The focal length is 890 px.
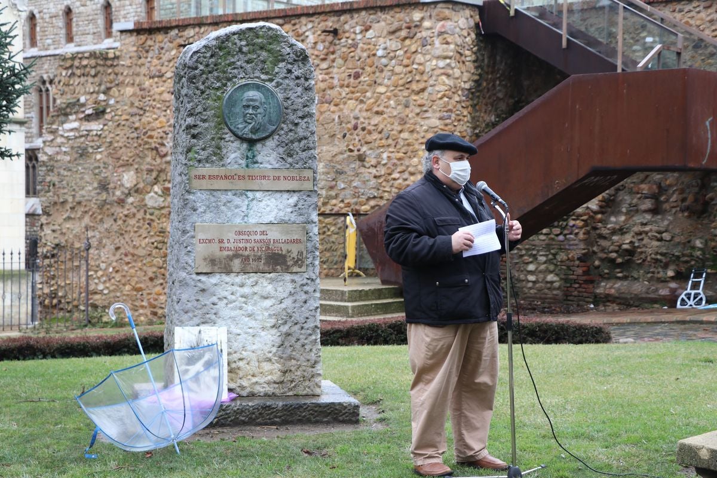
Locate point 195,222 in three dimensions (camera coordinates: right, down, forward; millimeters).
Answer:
(-1197, -121, 6535)

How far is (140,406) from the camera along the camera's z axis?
532 centimetres

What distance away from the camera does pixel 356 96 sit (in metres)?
16.4

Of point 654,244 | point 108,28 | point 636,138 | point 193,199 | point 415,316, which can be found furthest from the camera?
point 108,28

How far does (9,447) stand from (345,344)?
6.18 metres

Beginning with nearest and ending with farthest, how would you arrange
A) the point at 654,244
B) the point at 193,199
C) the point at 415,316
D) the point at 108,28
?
the point at 415,316 < the point at 193,199 < the point at 654,244 < the point at 108,28

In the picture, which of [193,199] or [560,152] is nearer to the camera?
[193,199]

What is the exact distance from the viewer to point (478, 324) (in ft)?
16.9

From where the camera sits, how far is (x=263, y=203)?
6.64 m

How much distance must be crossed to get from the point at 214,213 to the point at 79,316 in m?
13.2

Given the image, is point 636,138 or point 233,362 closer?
point 233,362

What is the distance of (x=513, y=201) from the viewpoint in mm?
12586

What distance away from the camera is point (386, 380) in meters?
8.29

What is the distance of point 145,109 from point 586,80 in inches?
377

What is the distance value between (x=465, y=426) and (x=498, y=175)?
7.91 metres

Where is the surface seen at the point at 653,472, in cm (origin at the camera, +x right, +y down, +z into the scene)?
(170, 134, 511)

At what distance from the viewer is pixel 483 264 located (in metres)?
5.15

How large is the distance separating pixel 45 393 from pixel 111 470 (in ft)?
9.76

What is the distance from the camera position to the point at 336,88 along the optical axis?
54.5 ft

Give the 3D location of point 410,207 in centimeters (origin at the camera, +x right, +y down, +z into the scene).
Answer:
(30, -18, 517)

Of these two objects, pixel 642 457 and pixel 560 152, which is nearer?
pixel 642 457

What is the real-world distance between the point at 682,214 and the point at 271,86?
1007 cm

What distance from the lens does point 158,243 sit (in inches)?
703
